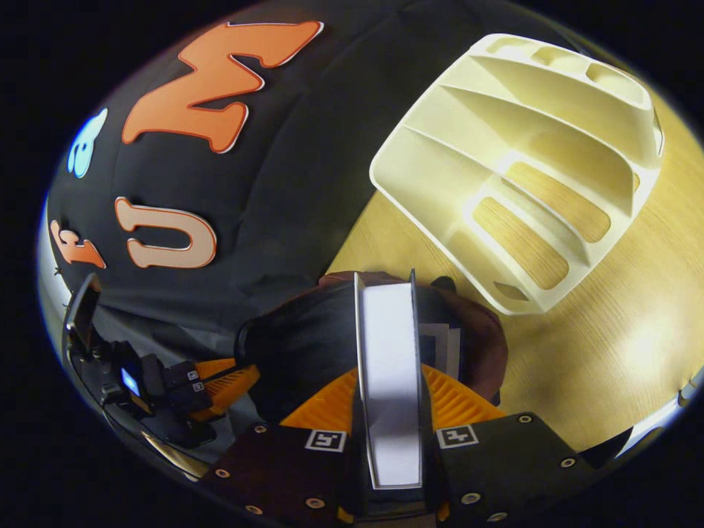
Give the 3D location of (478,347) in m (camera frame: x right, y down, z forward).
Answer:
(0.147, 0.113, 0.232)

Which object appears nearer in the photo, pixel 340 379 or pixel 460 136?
pixel 340 379

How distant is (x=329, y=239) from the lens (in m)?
0.65

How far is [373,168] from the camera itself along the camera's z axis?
24.5cm

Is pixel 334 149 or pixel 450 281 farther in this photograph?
pixel 334 149

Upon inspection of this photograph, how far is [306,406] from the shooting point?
9.2 centimetres

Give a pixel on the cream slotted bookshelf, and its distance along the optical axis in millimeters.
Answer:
(534, 161), 231 millimeters

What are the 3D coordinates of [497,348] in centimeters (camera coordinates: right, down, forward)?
(17.2, 11.6, 22.5)

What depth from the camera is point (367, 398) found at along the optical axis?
0.11 meters

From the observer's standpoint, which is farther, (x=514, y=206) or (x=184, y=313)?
(x=184, y=313)

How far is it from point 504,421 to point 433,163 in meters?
0.30

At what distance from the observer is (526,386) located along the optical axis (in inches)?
7.84

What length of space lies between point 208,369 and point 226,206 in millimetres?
407

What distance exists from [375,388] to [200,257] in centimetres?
60.1

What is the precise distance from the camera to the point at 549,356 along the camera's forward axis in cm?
18.5

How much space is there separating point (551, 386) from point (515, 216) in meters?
0.27

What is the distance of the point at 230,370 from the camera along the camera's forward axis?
0.596 ft

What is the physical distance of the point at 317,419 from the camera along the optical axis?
0.08 m
